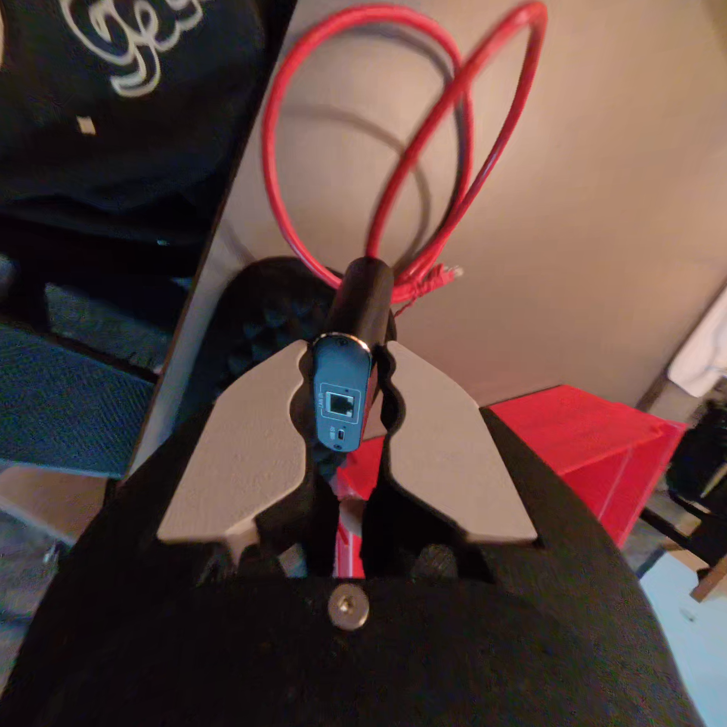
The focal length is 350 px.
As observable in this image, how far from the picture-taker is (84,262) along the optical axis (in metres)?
0.223

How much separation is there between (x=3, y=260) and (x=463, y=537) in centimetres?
31.8

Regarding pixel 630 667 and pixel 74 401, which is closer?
pixel 630 667

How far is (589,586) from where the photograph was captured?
0.058 metres

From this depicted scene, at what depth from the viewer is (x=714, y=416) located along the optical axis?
1.404 m

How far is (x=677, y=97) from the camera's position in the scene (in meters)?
0.295

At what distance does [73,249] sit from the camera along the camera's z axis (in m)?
0.214

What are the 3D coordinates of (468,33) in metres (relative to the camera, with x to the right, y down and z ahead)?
(0.059, -0.188, 0.204)

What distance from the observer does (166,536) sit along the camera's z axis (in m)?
0.060

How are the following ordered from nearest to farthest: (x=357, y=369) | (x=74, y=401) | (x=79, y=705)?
(x=79, y=705) < (x=357, y=369) < (x=74, y=401)

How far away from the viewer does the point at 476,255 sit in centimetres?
27.1

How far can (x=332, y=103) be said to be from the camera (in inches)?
7.35

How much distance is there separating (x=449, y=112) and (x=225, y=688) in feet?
0.882

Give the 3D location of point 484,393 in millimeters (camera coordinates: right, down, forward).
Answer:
(117, 30, 342)

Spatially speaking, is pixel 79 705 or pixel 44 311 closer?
pixel 79 705

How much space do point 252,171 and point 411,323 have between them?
148 mm

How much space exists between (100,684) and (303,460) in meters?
0.045

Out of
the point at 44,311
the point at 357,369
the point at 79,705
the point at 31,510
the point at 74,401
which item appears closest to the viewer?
the point at 79,705

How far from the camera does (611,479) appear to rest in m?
0.365

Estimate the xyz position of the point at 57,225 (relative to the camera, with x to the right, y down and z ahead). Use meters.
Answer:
(-0.174, -0.078, 0.189)

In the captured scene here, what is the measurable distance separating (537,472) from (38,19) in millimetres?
232

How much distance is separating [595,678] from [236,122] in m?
0.228
